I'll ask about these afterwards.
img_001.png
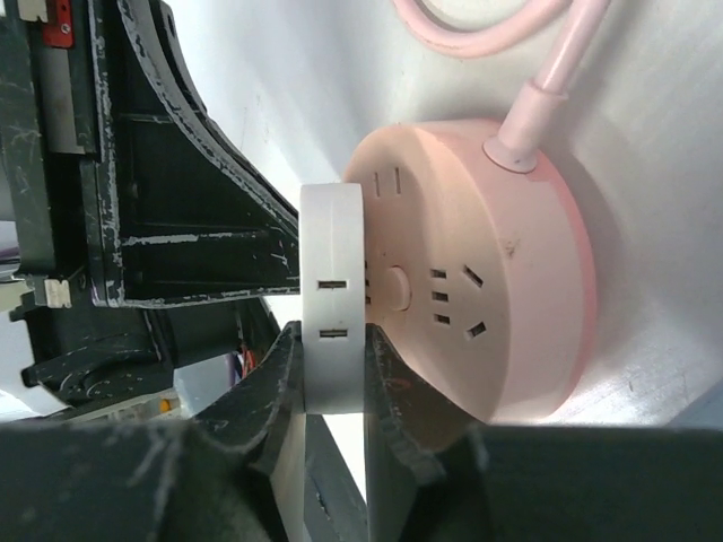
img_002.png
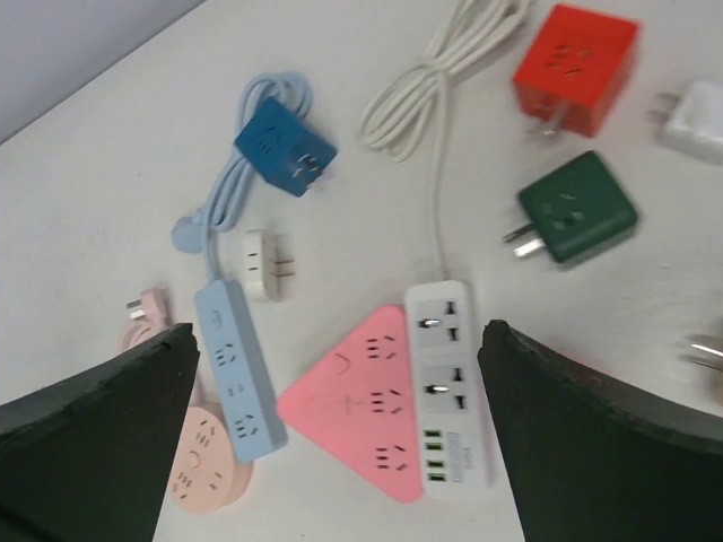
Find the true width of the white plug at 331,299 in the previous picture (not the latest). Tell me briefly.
Looks like 1.6 centimetres.
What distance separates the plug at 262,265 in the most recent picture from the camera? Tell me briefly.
About 45.7 centimetres.
